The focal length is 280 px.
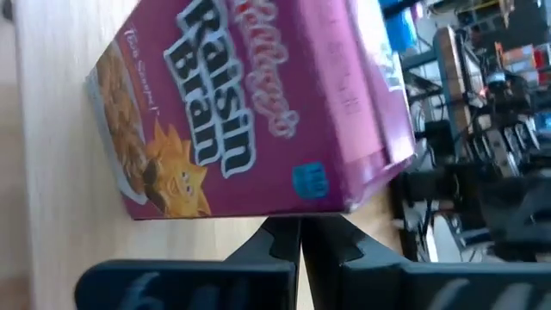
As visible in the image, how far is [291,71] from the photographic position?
2.33 inches

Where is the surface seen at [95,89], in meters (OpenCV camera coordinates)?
(-0.086, -0.032, 0.131)

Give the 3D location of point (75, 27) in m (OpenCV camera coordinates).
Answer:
(-0.100, -0.064, 0.136)

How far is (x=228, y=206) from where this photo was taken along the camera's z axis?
0.276 ft

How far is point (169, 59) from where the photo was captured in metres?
0.085

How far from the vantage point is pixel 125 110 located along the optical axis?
0.114 m

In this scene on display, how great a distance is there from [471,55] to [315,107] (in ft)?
6.715

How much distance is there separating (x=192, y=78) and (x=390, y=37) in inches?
9.94

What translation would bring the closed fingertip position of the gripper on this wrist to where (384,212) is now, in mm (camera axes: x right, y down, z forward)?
(167, 72, 352)

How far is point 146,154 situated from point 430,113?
2.950 metres

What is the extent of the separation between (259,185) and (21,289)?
0.153m

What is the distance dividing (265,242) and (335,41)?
0.048m

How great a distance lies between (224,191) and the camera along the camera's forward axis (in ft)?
0.274

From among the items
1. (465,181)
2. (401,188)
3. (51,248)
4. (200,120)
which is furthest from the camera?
(401,188)

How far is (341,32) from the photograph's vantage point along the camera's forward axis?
6.3cm

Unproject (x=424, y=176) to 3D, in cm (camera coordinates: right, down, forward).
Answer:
(24.6, 3.1, 46.5)

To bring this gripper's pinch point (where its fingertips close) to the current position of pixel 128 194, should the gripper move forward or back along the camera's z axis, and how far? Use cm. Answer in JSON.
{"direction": "forward", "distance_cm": 2.5}

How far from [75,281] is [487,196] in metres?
0.341

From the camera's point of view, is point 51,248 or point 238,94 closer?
point 238,94

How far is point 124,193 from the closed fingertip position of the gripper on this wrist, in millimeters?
90

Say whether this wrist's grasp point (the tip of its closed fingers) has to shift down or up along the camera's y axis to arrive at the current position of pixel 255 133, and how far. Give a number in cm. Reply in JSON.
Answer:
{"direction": "up", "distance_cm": 2.5}

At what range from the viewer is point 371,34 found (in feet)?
0.243

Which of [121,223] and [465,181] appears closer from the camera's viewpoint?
[121,223]

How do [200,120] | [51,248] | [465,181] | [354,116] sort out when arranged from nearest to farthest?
[354,116] < [200,120] < [51,248] < [465,181]

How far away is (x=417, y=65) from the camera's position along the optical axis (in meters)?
1.452

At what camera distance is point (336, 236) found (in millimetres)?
70

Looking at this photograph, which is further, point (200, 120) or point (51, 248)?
point (51, 248)
